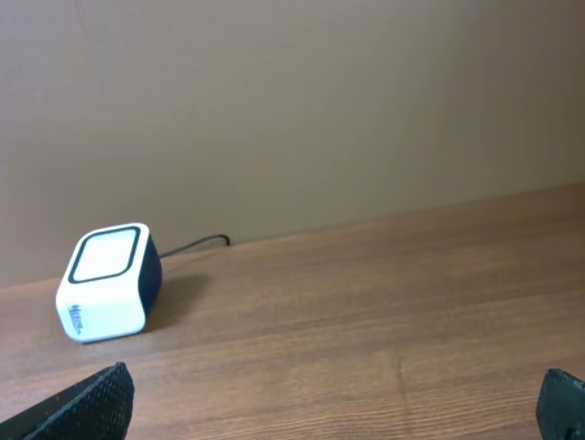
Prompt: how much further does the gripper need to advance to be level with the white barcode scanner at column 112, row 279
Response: 31.6 centimeters.

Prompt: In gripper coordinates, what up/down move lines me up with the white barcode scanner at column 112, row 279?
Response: 16.2 centimeters down.

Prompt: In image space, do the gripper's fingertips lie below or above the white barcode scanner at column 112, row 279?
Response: Below.

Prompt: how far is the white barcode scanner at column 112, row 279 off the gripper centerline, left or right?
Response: 24.2 centimeters left.

